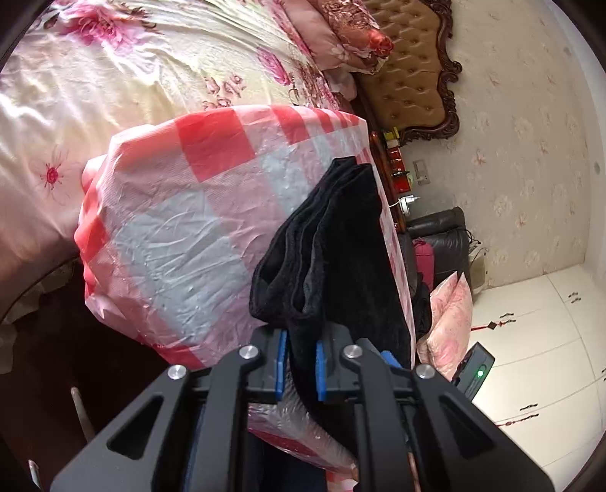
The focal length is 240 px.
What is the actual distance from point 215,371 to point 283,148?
0.569 ft

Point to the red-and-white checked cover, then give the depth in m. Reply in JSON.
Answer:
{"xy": [197, 211], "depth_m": 0.103}

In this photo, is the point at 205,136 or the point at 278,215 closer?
the point at 205,136

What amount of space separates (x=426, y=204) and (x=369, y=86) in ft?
2.987

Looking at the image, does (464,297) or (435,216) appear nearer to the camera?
(464,297)

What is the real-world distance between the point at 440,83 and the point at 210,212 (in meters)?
1.664

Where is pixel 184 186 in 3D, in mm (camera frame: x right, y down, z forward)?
(-55, -28, 97)

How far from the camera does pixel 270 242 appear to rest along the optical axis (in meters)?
0.146

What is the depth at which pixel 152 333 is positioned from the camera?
0.089 meters

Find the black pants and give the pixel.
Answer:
(341, 257)

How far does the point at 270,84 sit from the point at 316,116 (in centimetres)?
28.3

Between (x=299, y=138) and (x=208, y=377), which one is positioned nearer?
(x=208, y=377)

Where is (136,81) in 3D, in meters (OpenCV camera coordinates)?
(-0.196, -0.195, 0.172)

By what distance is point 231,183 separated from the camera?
126 millimetres

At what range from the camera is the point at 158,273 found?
0.270ft

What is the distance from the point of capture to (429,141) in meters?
1.317

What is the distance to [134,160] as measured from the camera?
0.074 m

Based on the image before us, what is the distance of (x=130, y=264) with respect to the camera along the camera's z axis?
0.248 feet

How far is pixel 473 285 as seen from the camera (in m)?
1.353
